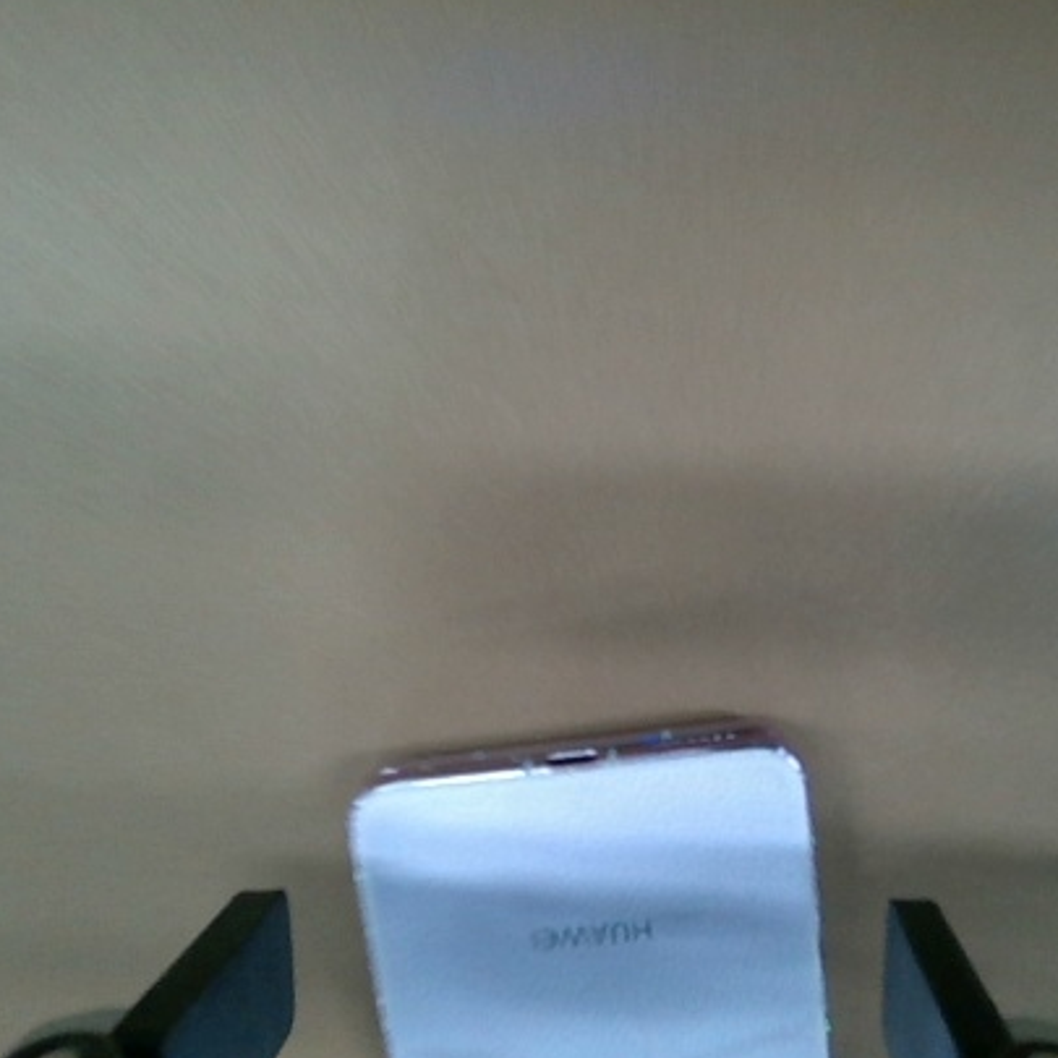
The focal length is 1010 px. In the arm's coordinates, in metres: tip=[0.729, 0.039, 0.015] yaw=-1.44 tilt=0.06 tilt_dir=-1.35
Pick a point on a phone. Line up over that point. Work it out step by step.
Phone: at (591, 910)
Where the gripper would land: (598, 900)
Gap right in the picture ≈ 0.000 m
Gap up in the picture ≈ -0.002 m
Picture right, in the arm's axes = (cos(yaw), sin(yaw)) = (cos(-1.44), sin(-1.44)) = (0.130, -0.991)
Picture up, in the arm's axes = (-sin(yaw), cos(yaw)) = (0.991, 0.130)
Move = gap right * picture right + gap up * picture up = 0.000 * (0.130, -0.991) + (-0.002) * (0.991, 0.130) = (-0.002, 0.000) m
New position = tip + move = (0.729, 0.039) + (-0.002, 0.000) = (0.727, 0.039) m
Distance to move = sqrt((-0.002)^2 + 0.000^2) = 0.002 m
Already lined up (within 0.02 m)? 0.002 < 0.02, so yes
